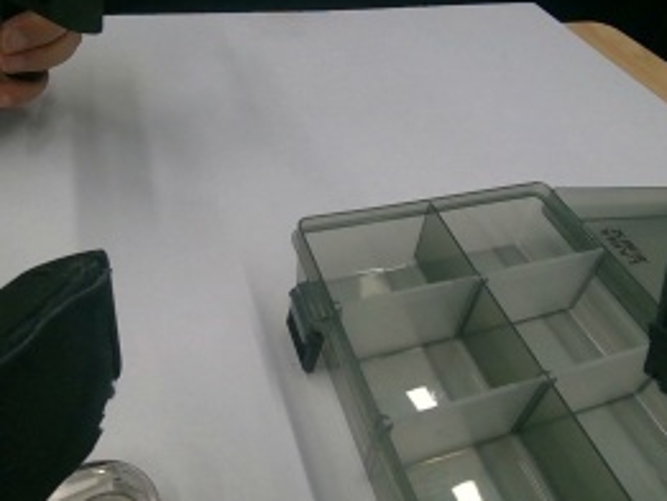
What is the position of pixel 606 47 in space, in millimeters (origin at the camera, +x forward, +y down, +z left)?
(539, -201, -271)

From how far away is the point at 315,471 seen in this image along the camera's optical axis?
0.679 feet

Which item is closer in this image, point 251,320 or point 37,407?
point 37,407

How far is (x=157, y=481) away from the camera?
0.199 metres

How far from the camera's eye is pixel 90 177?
309 mm

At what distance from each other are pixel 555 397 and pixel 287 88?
0.285 metres

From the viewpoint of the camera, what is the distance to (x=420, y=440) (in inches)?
7.73

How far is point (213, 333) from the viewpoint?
245mm

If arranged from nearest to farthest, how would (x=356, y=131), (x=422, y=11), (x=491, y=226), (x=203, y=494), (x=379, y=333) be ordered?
(x=203, y=494) → (x=379, y=333) → (x=491, y=226) → (x=356, y=131) → (x=422, y=11)

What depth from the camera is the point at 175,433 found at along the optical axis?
0.696 feet

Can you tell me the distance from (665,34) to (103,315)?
4.684 feet

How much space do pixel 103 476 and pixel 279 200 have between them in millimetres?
170

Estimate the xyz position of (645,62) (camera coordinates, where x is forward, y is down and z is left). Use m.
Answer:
(0.523, -0.181, -0.299)

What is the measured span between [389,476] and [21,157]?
27.1cm

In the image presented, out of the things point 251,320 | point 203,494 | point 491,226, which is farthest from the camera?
point 491,226

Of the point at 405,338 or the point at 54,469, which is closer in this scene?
the point at 54,469

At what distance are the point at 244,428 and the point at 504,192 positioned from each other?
16.0 cm

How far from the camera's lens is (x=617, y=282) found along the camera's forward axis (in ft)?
0.792

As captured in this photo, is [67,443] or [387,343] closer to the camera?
[67,443]

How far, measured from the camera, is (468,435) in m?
0.208

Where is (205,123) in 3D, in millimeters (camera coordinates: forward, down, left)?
(355, -81, 82)

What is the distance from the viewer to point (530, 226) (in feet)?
0.945

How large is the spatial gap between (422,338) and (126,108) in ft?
0.805
